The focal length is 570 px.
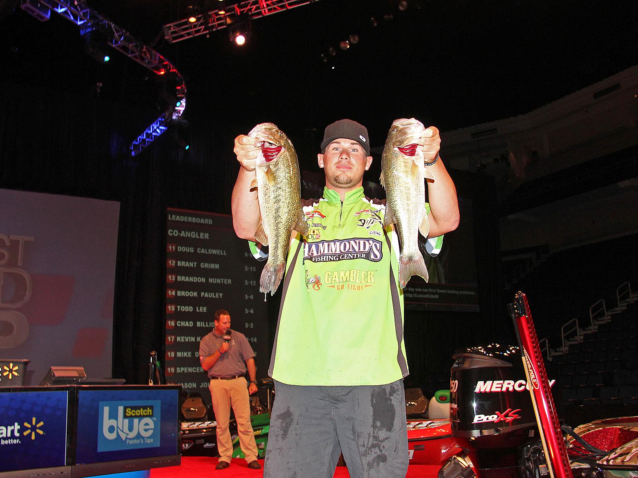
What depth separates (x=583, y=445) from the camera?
116 inches

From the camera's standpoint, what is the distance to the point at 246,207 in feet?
6.80

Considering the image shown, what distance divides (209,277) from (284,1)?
4553mm

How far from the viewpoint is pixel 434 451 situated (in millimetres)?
5529

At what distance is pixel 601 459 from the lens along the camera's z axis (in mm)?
2729

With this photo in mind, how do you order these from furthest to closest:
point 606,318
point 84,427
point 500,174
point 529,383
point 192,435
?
point 500,174 > point 606,318 > point 192,435 > point 84,427 > point 529,383

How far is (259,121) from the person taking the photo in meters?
11.1

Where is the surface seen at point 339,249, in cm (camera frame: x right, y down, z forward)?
(8, 4, 213)

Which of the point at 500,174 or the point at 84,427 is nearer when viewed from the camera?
the point at 84,427

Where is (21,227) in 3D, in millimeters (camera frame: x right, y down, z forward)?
(-4300, -165, 8172)

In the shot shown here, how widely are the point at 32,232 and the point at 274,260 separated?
739 cm

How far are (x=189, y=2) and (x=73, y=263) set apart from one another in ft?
13.7

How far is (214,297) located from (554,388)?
23.1 ft

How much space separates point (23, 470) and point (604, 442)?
11.8 feet

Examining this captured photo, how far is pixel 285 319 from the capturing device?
2092 millimetres

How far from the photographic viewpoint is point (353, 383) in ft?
6.41

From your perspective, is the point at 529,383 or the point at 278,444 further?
the point at 529,383

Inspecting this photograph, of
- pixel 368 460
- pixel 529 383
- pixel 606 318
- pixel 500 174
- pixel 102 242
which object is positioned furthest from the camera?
pixel 500 174

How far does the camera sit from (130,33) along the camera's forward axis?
8.17m

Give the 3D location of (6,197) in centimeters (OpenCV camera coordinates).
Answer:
(-450, -59, 815)

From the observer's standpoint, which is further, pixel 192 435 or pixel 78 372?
pixel 192 435

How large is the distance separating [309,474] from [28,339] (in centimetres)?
731

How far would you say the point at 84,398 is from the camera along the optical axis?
4.09 meters
